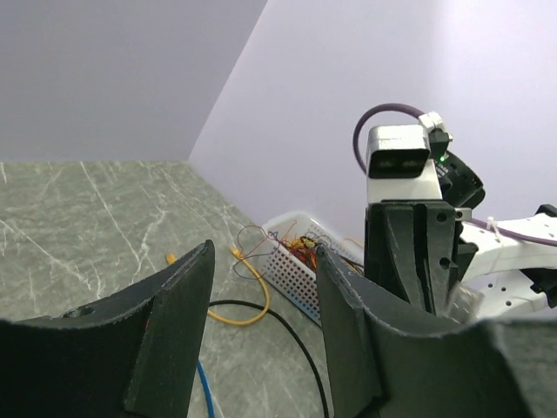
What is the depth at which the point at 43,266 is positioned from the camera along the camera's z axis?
0.477 m

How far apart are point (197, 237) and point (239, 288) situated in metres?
0.154

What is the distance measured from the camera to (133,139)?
82.2 centimetres

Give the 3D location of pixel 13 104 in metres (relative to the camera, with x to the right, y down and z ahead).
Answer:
(-0.437, -0.176, 0.558)

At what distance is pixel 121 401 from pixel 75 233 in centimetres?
57.2

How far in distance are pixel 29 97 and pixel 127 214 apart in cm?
25.5

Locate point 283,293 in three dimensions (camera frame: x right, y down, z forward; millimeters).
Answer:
(13, 178, 733)

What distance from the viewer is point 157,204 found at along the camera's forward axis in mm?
759

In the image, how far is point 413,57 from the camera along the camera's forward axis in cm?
76.3

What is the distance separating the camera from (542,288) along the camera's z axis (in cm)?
48.6

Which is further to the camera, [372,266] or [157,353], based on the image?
[372,266]

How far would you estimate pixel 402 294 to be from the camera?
0.244 meters

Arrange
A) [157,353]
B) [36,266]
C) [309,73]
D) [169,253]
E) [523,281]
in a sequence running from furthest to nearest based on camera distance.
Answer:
1. [309,73]
2. [169,253]
3. [523,281]
4. [36,266]
5. [157,353]

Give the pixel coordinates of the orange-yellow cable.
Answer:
(243, 322)

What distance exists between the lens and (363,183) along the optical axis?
2.782 ft

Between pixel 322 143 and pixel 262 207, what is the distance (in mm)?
246

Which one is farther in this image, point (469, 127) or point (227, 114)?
point (227, 114)

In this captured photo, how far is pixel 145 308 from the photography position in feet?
0.258
